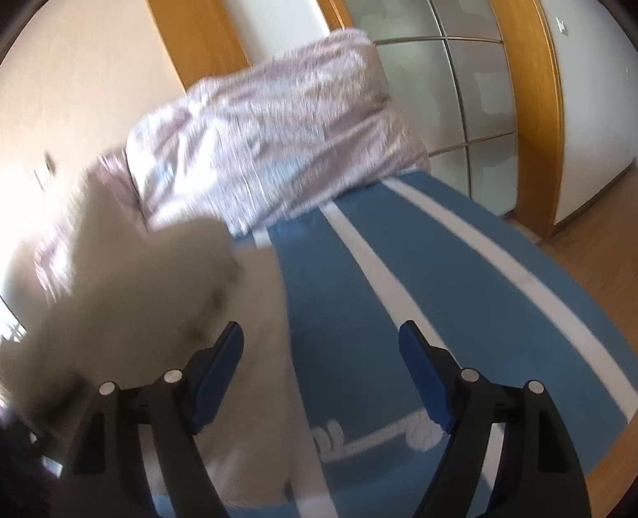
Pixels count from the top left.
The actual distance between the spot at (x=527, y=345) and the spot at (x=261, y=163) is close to 43.5 cm.
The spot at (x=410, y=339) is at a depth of 10.0 cm.
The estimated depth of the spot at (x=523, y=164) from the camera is 93.3 cm.
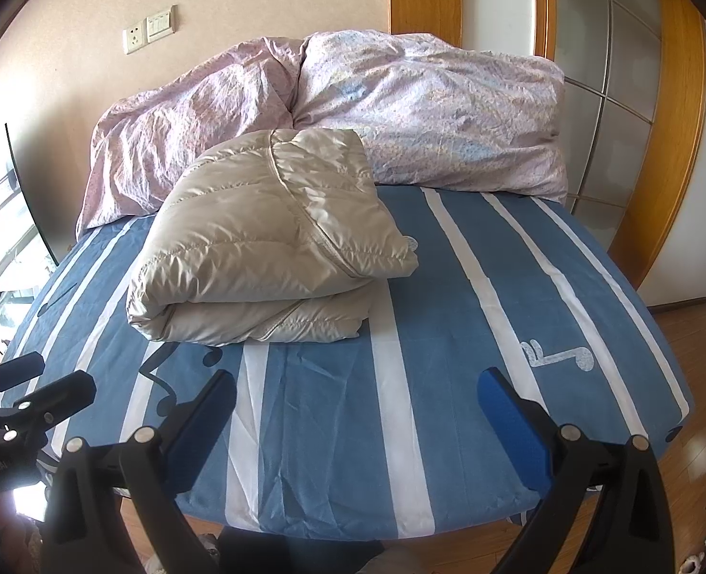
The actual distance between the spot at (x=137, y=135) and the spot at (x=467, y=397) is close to 76.0 cm.
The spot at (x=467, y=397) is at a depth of 23.5 cm.
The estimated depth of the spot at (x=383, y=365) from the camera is 26.6 cm.
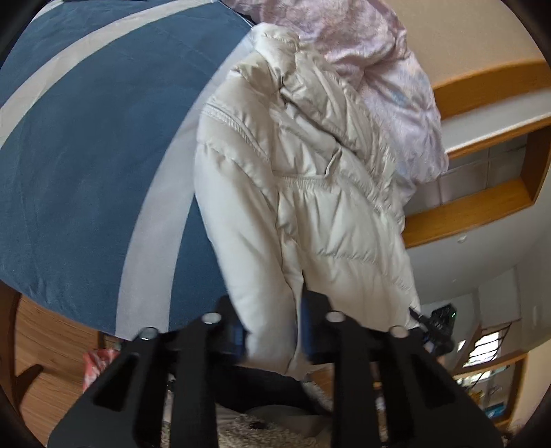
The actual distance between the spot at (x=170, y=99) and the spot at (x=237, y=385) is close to 43.4 cm.
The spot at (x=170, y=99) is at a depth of 11.7 cm.
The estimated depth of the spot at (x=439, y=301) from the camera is 331.4 cm.
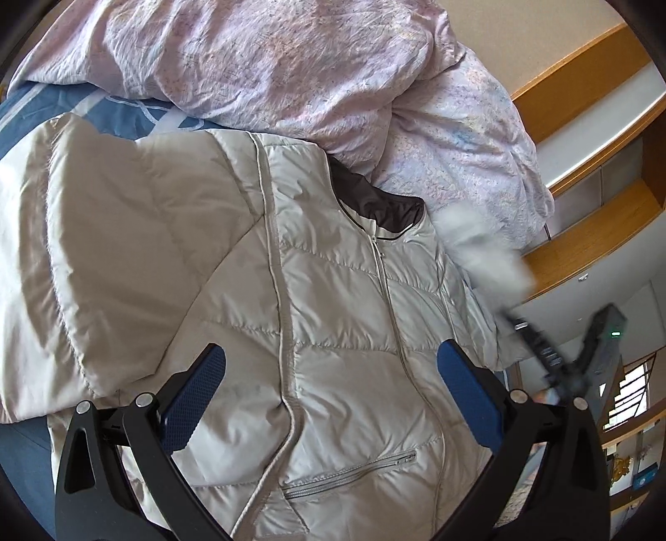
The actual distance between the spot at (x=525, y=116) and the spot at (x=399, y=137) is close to 36.5 cm.
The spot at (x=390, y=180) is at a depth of 38.4 cm.
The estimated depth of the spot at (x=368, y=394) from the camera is 17.6 cm.
